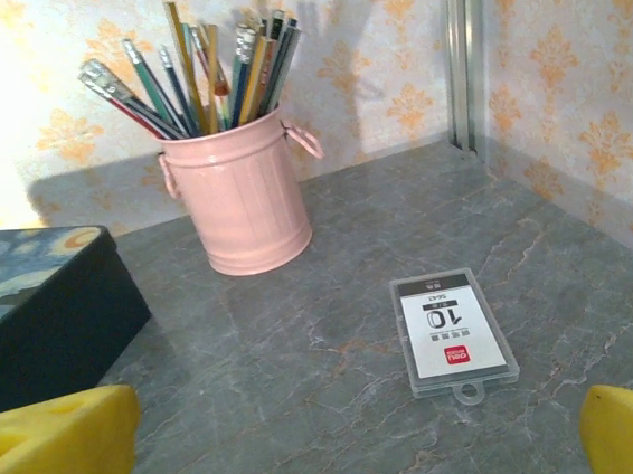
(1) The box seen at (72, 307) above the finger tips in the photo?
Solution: Yes.
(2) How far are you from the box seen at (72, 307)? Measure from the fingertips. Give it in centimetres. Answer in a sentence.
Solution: That's about 24 cm.
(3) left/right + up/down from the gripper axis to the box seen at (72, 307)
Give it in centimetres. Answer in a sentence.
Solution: Shift 17 cm to the left and 7 cm down.
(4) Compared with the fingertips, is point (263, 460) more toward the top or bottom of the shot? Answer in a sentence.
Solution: Point (263, 460) is nearer the bottom of the shot than the fingertips.
